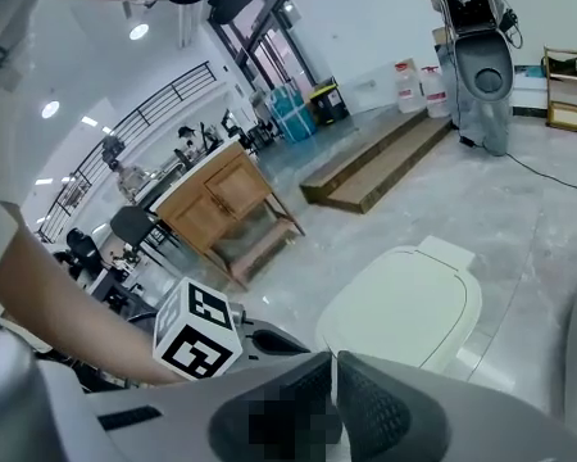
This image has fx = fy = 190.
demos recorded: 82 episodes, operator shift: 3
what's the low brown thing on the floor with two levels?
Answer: a set of wooden steps
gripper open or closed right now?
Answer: It looks closed or very nearly closed, with the fingertips almost touching.
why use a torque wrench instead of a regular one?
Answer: It lets you tighten a fastener to a set torque so you don't over- or under-tighten it.
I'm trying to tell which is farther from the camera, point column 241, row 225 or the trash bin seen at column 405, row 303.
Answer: point column 241, row 225
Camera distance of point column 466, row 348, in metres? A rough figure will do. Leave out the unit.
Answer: 0.4
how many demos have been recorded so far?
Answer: 82 episodes have been recorded.
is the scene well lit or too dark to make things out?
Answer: It's well lit, with bright indoor lighting.
